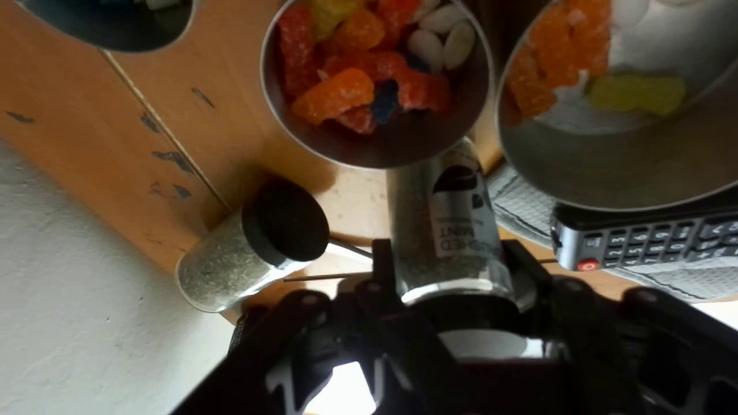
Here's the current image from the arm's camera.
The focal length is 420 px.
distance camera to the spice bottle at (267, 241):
19.5 centimetres
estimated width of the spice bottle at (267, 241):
4.0 centimetres
